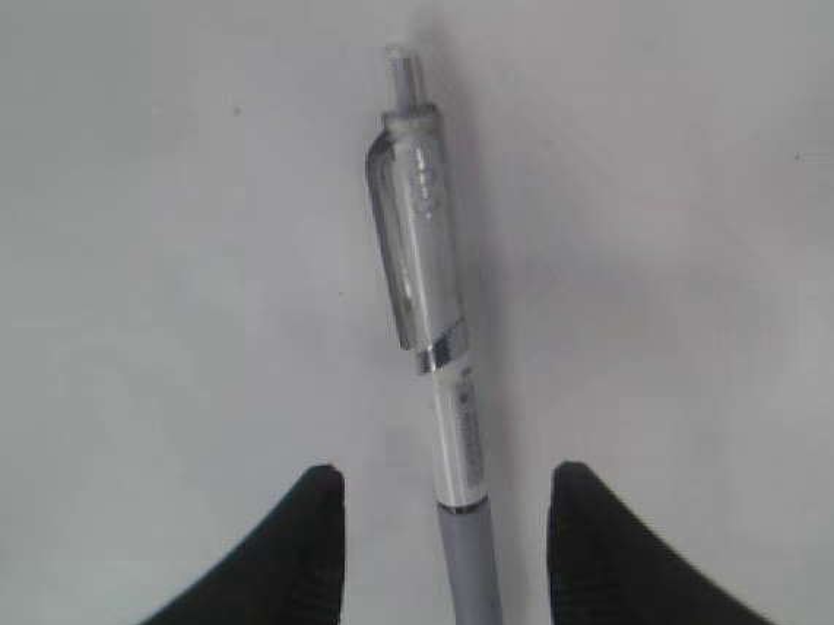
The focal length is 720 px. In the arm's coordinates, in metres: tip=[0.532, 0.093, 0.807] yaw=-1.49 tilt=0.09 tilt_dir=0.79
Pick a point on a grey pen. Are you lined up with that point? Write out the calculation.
Grey pen: at (408, 167)
Spot straight below the gripper: (454, 427)
Offset right in the image ≈ -0.010 m
Offset up in the image ≈ 0.054 m
Image right, in the arm's axes = (cos(yaw), sin(yaw)) = (cos(-1.49), sin(-1.49)) = (0.081, -0.997)
Image up, in the arm's axes = (-sin(yaw), cos(yaw)) = (0.997, 0.081)
Move = offset right × image right + offset up × image up = -0.010 × (0.081, -0.997) + 0.054 × (0.997, 0.081) = (0.053, 0.014) m
Target = tip + move = (0.532, 0.093) + (0.053, 0.014) = (0.585, 0.107) m
Distance to move = √(0.053² + 0.014²) = 0.055 m
Lined up (within 0.02 m)? 0.055 ≥ 0.02, so no
